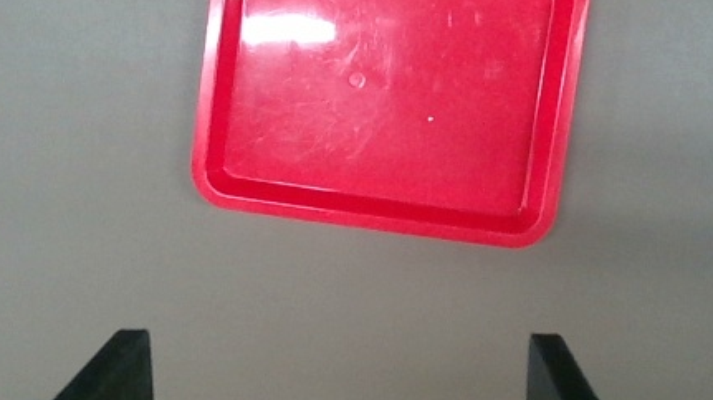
[request] How far do the arm's fingertips sit from the red tray at pixel <392, 73>? In inches, please. Return JSON.
[reply] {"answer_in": 17.7}
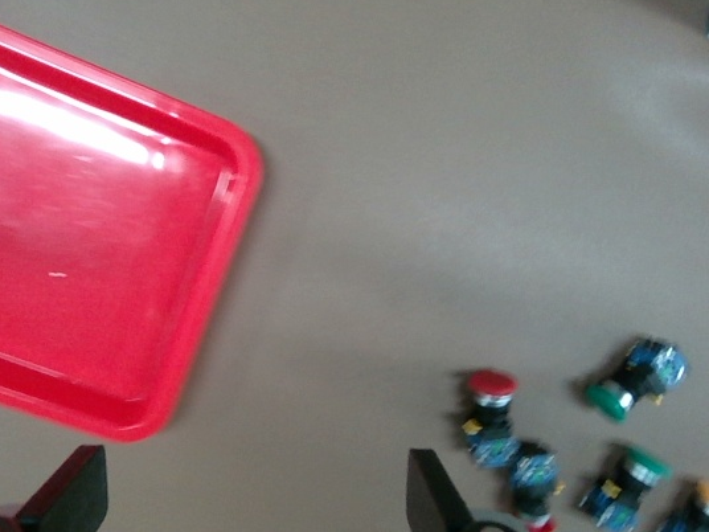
[request] How far do the arm's fingertips sit from the red tray at pixel <54, 207>? In inches, please. Return JSON.
[reply] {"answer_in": 12.3}
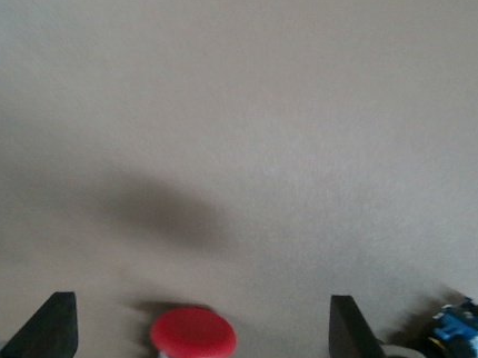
[request] How far do the arm's fingertips sit from the red button at pixel <197, 337>? In inches, please. Return JSON.
[reply] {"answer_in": 1.2}
